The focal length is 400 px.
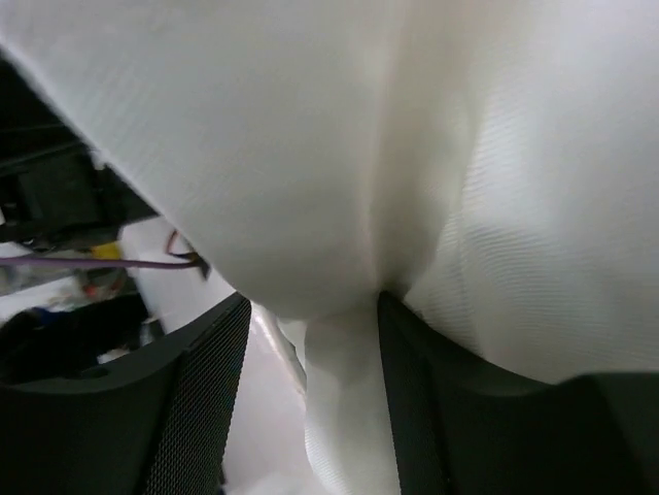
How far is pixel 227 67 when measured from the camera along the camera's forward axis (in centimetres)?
9.8

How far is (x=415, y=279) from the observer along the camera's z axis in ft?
0.45

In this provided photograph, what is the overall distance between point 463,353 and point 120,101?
10.0 cm

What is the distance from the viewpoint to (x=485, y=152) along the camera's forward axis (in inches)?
4.06

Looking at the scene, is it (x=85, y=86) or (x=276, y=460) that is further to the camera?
(x=276, y=460)

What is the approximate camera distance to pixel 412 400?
0.09 meters

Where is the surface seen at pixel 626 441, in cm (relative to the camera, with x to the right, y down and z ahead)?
(2.3, 1.5, 3.1)

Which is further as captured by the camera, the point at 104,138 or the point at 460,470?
the point at 104,138

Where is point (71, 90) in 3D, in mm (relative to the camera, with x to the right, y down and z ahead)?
(-60, -38, 92)

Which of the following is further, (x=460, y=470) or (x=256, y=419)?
(x=256, y=419)

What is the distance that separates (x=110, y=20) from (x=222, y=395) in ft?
0.31

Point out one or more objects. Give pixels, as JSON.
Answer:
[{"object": "clothing", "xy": [309, 155]}]

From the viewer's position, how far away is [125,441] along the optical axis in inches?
2.38

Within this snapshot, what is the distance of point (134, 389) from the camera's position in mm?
64

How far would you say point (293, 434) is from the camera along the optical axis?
14.62 inches

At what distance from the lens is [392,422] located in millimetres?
117

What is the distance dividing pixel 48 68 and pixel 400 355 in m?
0.11

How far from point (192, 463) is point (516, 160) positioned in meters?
0.10
